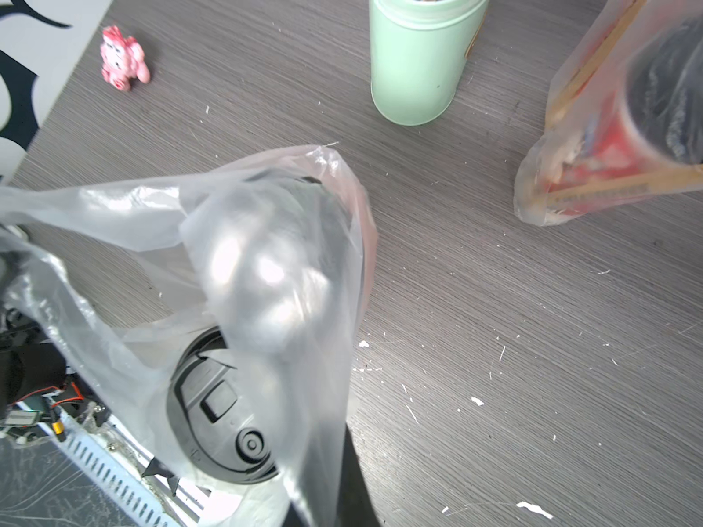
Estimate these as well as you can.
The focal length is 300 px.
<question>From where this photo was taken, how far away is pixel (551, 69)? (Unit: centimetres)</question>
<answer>36.5 centimetres</answer>
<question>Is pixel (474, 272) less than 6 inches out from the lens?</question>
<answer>No</answer>
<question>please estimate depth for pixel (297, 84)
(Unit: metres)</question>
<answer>0.394 metres</answer>
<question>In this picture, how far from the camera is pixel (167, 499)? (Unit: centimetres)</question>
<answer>35.2 centimetres</answer>
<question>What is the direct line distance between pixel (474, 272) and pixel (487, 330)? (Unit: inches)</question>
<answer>2.4 inches</answer>
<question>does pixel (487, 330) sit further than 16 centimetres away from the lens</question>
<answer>Yes</answer>
